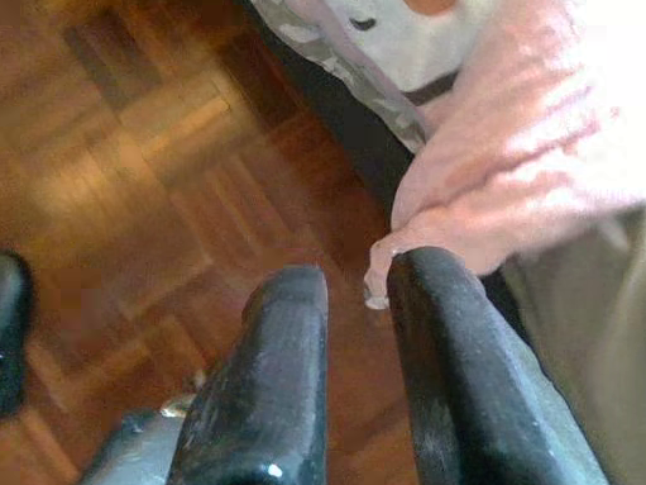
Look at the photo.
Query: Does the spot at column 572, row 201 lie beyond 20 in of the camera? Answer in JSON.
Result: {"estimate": false}
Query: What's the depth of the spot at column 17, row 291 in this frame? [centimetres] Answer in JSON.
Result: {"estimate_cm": 66.2}
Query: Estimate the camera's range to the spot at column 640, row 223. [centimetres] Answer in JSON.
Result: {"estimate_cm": 25.6}
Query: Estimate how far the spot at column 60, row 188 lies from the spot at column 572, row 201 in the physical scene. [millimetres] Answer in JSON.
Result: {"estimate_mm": 646}
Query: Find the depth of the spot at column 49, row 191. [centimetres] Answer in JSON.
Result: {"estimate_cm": 68.2}
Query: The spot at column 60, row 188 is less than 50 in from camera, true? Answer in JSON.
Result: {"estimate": true}
